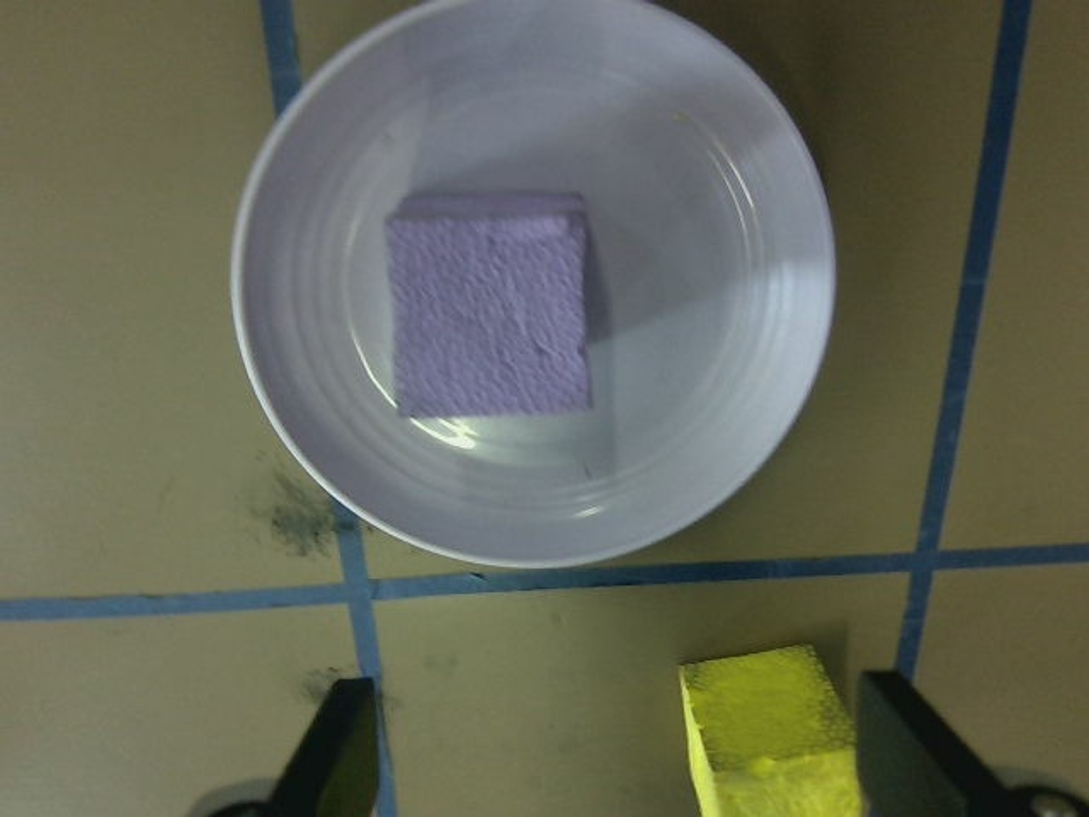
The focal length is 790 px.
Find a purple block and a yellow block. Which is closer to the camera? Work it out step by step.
Purple block: pixel (485, 268), depth ~ 21.6 cm
Yellow block: pixel (766, 715), depth ~ 31.8 cm
Comparison: 21.6 < 31.8
Closer to the camera: purple block
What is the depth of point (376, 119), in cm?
25.3
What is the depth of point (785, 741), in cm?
30.4
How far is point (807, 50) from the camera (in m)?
0.260
